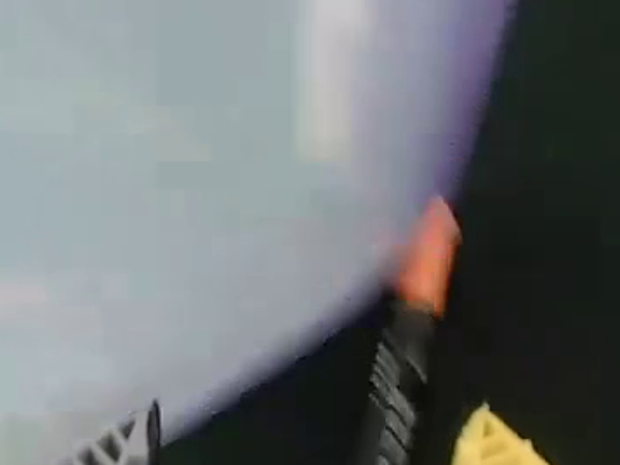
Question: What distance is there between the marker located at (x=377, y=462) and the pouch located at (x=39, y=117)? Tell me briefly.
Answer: About 133 mm, straight-line.

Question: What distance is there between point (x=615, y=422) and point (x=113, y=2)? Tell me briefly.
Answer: About 176 mm, straight-line.

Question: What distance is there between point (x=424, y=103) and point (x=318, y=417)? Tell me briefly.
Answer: About 89 mm, straight-line.

